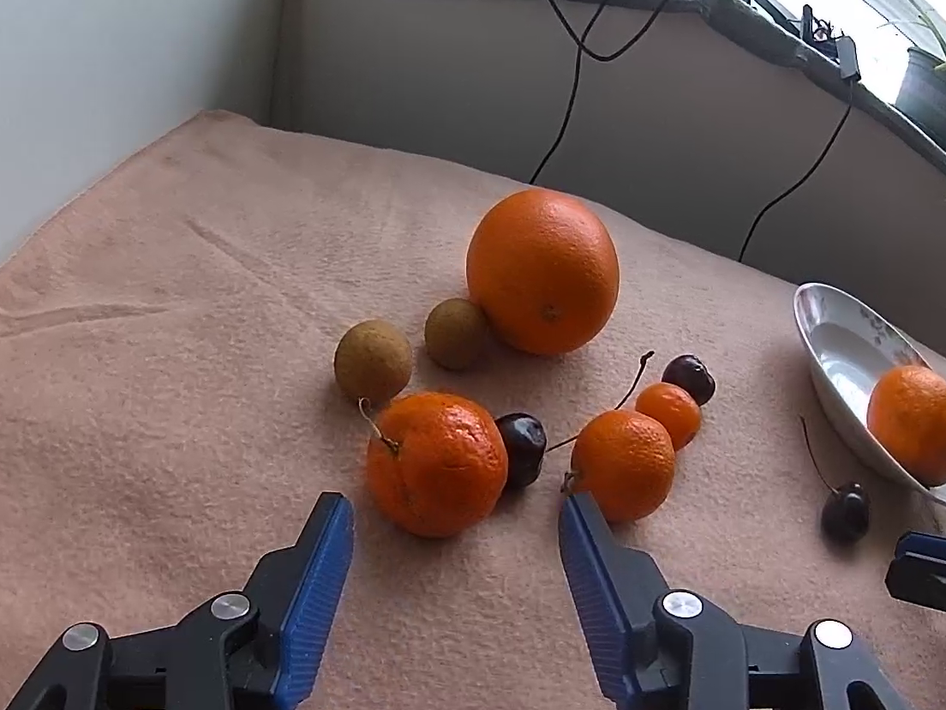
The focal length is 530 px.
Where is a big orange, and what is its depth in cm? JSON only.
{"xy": [541, 257], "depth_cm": 18.8}
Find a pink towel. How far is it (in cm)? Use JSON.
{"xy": [126, 420], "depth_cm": 14.6}
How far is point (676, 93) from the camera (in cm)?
40.0
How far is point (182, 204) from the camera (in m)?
0.24
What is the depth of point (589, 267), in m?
0.19
